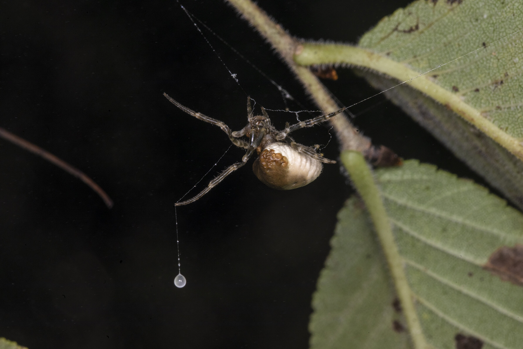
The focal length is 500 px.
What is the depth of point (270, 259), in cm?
8.2
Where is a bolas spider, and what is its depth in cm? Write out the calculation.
Location: (270, 151)
Edges: (163, 94), (335, 162)
Apparent size = √((335 − 163)² + (162 − 94)²) = 185 px
Physical size ≈ 2.2 cm
Distance = focal length × physical size / apparent size = 500 × 2.2 / 185 = 5.9 cm
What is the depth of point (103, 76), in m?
0.069
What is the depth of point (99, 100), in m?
0.070
